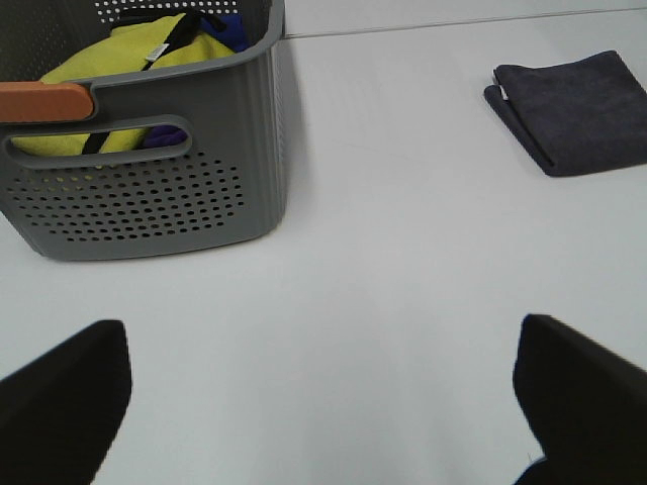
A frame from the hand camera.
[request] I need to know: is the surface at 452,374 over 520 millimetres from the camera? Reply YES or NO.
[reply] NO
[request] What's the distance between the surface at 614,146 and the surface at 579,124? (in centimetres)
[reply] ~3.8 centimetres
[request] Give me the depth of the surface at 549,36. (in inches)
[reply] The camera is 25.3 inches from the surface at 549,36.
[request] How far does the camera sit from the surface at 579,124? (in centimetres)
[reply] The camera is 50.5 centimetres from the surface at 579,124.
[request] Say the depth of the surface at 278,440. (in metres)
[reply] Close to 0.334 metres.
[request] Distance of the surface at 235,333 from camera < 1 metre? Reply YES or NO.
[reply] YES
